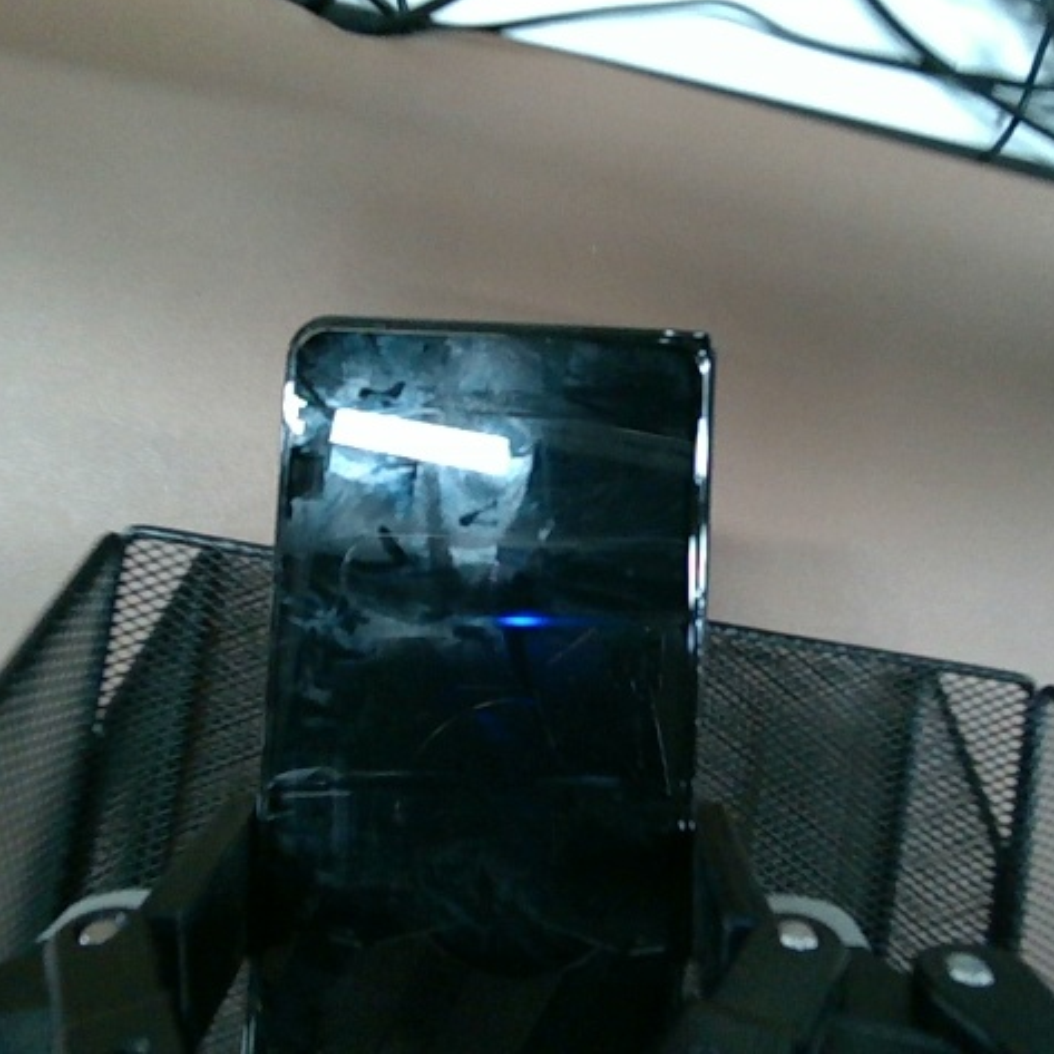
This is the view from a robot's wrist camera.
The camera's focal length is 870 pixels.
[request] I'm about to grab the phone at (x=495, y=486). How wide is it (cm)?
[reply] 7.0 centimeters
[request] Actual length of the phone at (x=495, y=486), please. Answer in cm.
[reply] 11.0 centimeters
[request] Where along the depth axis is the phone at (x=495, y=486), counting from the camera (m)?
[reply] 0.144 meters
